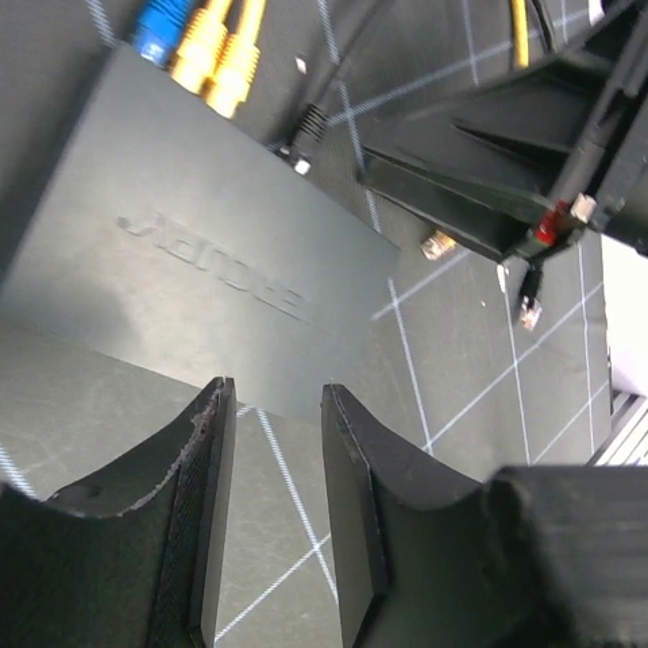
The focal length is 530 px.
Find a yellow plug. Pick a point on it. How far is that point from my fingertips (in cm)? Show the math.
Where the fingertips would meet: at (277, 392), depth ≈ 14.9 cm
Yellow plug: at (199, 50), depth ≈ 19.7 cm
Forward = object depth − fingertip depth = 19.7 − 14.9 = 4.8 cm
Right of the fingertips ≈ -3.0 cm
Down from the fingertips ≈ -12.2 cm
Distance = √(forward² + right² + down²) = √(4.8² + (-3.0)² + (-12.2)²) = 13.4 cm
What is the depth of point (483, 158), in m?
0.21
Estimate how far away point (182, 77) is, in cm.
19.5
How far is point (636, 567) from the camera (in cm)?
3.1
